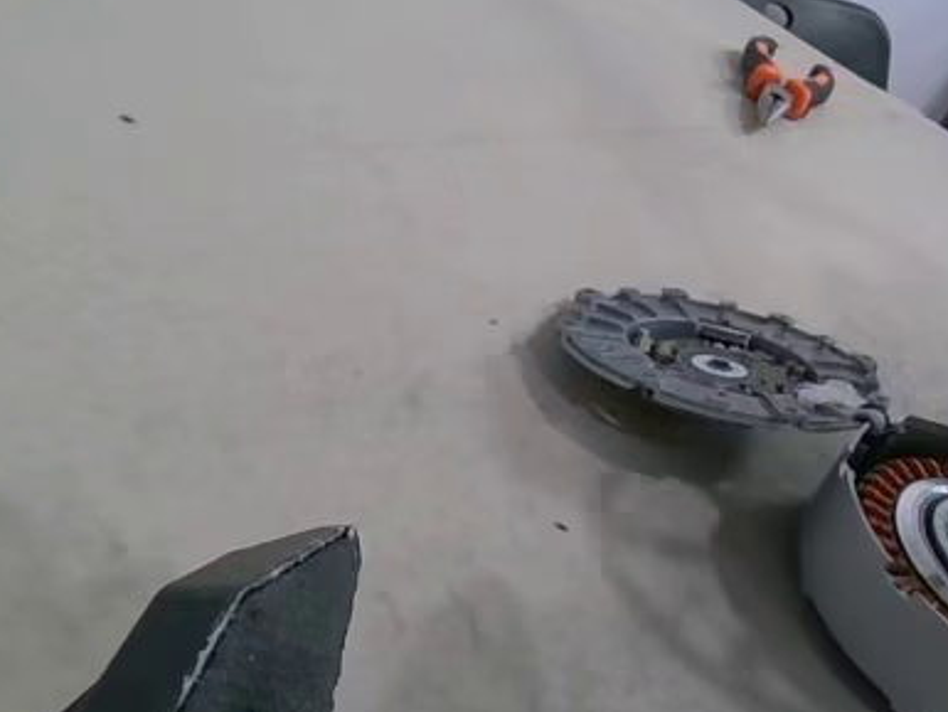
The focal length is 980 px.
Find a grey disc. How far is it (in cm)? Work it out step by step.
Pixel: (725, 363)
Edges: (565, 320), (884, 404)
Size in the image = √((884 - 565)² + (404 - 320)²) = 330 px
Actual size ≈ 7.7 cm
Depth = focal length × actual size / size in the image = 980 × 7.7 / 330 = 22.9 cm
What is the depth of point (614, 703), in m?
0.164
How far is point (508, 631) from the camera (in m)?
0.167
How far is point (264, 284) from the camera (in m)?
0.215
